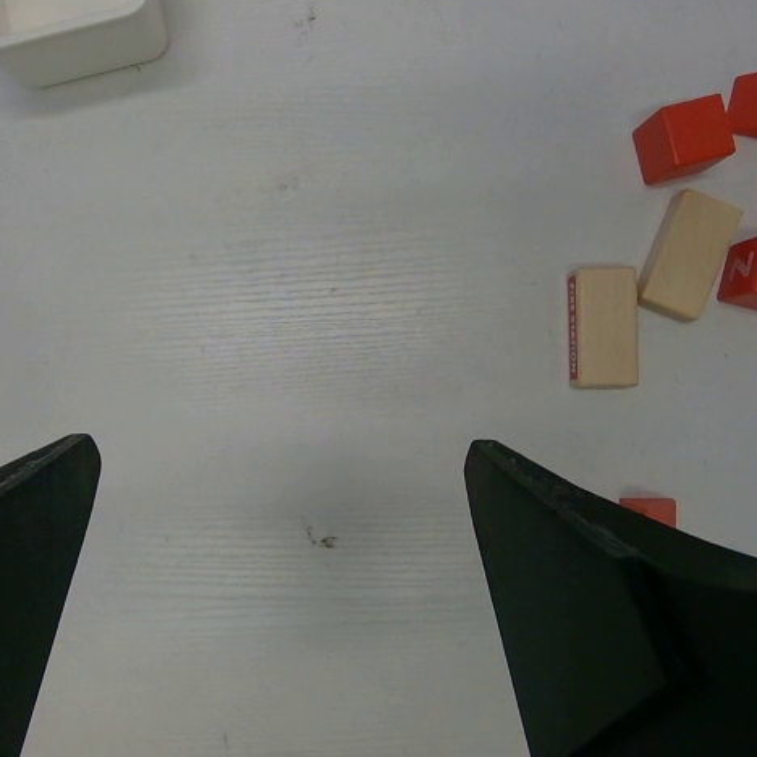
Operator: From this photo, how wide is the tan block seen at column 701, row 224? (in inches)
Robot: 1.3 inches
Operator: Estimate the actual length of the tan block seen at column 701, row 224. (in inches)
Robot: 2.4 inches
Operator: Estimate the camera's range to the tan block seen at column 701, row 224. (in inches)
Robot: 12.1 inches
